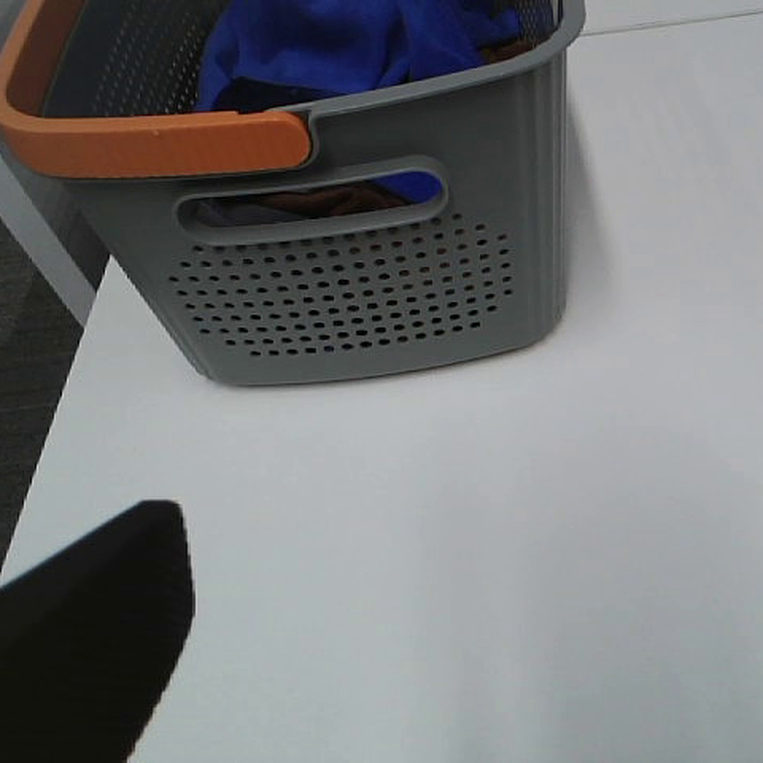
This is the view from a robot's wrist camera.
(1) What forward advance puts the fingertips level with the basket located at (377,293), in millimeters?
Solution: about 288 mm
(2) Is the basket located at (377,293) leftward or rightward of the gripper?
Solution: left
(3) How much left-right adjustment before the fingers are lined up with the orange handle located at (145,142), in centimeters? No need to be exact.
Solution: left: 14 cm
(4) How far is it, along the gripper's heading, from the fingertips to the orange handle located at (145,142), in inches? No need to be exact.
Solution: about 9 in
